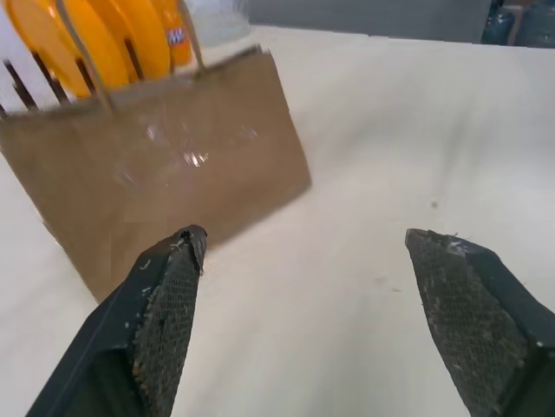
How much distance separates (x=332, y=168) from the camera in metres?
0.34

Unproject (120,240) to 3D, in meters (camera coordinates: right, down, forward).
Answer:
(-0.106, 0.019, 0.231)

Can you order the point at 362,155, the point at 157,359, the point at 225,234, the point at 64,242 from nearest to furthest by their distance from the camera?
the point at 157,359 < the point at 64,242 < the point at 225,234 < the point at 362,155

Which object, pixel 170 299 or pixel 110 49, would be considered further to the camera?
pixel 110 49

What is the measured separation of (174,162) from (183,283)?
177 mm

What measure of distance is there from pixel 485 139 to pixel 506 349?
0.35m

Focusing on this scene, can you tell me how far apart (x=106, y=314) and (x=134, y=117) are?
19.0 centimetres

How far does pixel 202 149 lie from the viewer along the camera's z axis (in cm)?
25.4

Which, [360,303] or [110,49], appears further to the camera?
[110,49]

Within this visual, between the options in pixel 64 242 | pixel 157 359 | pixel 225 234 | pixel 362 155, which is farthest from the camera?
pixel 362 155

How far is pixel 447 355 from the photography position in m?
0.08

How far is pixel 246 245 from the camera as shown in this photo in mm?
281

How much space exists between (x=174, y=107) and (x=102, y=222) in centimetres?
9.1

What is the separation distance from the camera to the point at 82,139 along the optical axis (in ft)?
0.68

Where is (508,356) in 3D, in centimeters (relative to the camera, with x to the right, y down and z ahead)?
(4.2, 2.6, 6.1)

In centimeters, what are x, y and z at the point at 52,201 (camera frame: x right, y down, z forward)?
(-13.3, -0.6, 20.1)

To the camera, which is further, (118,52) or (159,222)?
(118,52)

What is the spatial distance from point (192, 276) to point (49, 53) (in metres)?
0.48

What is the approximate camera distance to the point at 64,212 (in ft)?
0.68

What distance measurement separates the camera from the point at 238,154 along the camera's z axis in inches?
10.62

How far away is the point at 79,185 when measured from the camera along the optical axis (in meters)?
0.21

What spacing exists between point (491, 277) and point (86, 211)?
0.718 feet

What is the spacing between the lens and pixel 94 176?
0.704 feet
